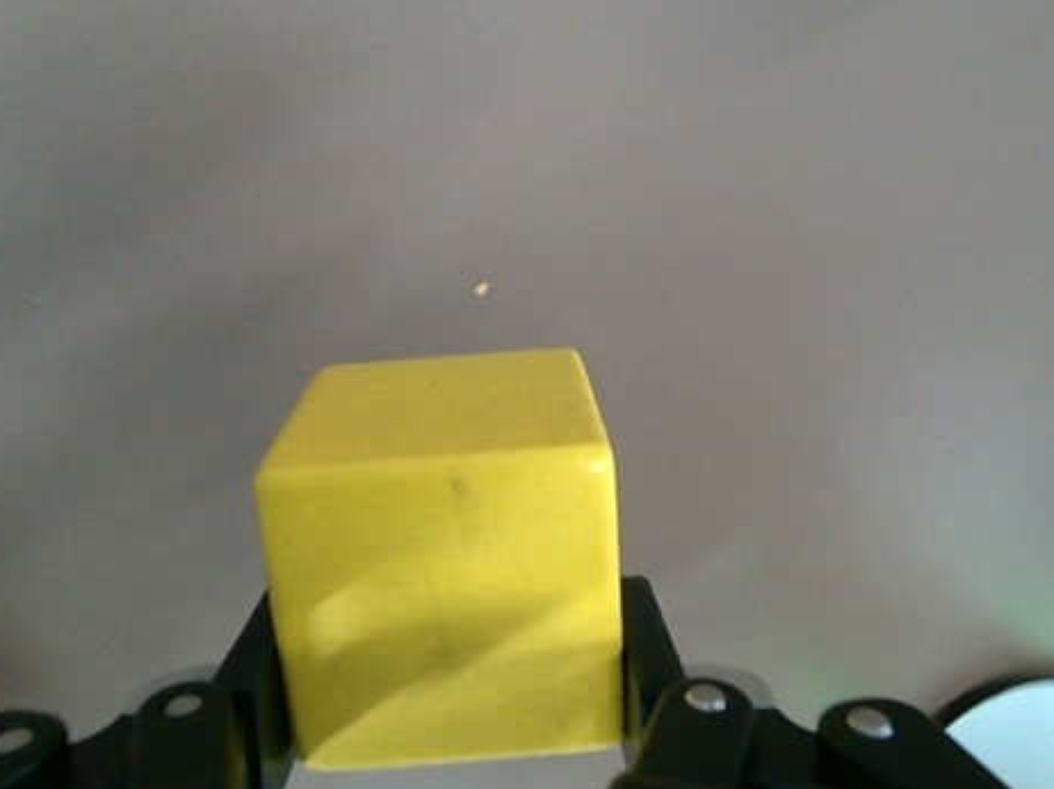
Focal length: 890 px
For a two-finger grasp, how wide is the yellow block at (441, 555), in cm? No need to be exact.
5 cm
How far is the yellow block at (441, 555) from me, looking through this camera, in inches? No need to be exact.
5 in
